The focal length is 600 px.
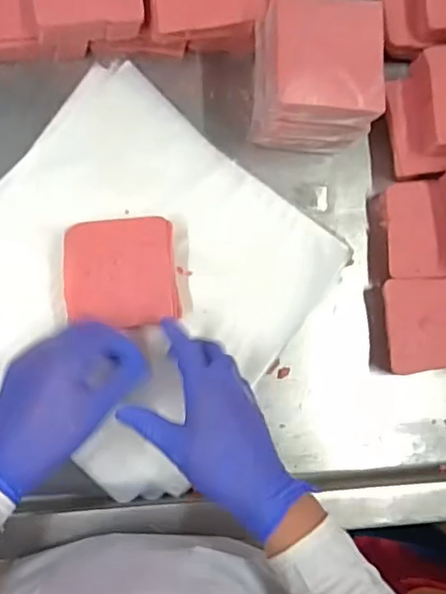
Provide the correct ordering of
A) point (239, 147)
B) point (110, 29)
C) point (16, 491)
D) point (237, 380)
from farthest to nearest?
point (239, 147) → point (110, 29) → point (237, 380) → point (16, 491)

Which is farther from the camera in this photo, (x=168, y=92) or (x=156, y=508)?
(x=168, y=92)

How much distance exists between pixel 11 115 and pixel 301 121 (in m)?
0.267

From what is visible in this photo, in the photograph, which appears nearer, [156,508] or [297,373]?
[156,508]

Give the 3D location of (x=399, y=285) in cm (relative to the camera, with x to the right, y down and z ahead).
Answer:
(16.2, -1.0, 55.9)

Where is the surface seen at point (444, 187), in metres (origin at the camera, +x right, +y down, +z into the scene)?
(0.204, -0.100, 0.571)

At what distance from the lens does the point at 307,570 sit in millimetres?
374

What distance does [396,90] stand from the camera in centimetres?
58.2

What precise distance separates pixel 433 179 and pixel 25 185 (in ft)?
1.230

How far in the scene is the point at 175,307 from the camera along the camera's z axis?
20.36 inches

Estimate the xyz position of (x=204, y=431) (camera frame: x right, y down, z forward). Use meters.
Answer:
(-0.013, 0.095, 0.413)

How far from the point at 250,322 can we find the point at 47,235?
199 mm

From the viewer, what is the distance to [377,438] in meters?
0.564

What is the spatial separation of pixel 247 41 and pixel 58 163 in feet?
0.655

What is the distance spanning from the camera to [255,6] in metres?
0.525

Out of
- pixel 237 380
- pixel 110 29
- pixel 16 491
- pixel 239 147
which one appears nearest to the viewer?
pixel 16 491

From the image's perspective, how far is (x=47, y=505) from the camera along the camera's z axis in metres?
0.483

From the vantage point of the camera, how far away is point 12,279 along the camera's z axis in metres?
0.532

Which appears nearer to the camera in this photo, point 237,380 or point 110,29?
point 237,380

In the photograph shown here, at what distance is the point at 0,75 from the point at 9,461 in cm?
36.1

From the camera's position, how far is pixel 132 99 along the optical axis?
1.805 ft

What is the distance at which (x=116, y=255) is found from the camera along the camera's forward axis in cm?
50.5

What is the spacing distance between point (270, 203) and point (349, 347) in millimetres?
156
